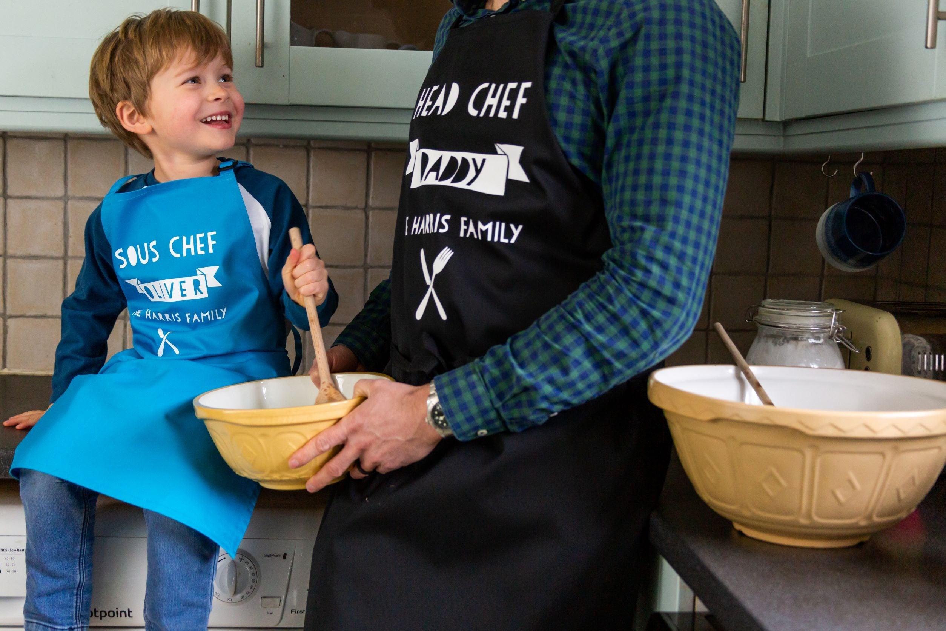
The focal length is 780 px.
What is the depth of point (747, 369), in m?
0.830
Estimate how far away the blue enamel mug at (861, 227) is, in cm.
117.6
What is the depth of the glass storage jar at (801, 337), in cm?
101.1
